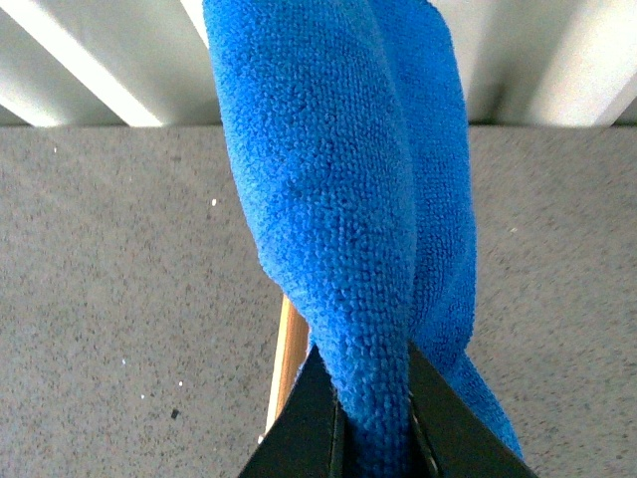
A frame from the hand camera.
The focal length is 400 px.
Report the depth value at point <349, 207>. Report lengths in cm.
7.6
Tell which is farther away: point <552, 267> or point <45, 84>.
point <45, 84>
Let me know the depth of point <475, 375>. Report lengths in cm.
11.9
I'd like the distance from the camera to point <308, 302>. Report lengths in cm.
7.3
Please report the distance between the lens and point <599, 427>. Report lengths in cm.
26.7
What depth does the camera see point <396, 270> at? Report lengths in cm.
7.5
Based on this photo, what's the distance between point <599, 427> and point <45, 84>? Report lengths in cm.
60.0
